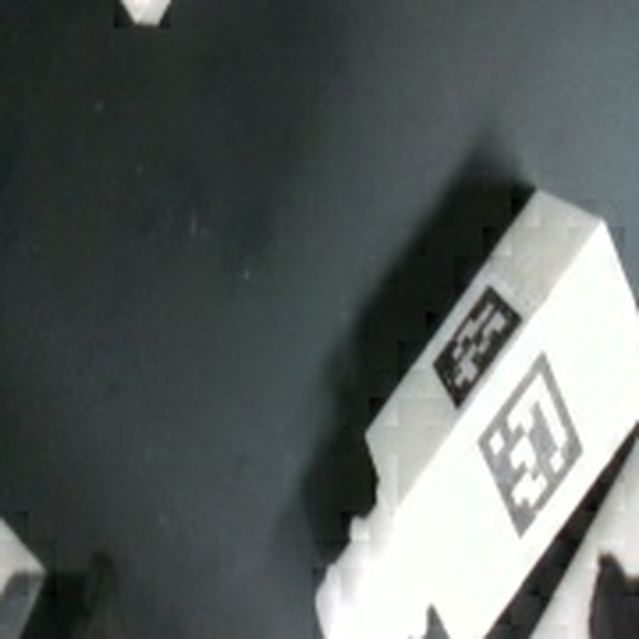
Taking depth into account, point 86,544 and point 232,118 are three inches apart.
From where the picture was taken, the white block-shaped leg seen at 502,431 is about five inches away.
Point 232,118 lies at roughly six inches from the camera.
The camera sees point 395,150 at a depth of six inches.
Relative to the camera, point 23,605 sits at a depth of three inches.
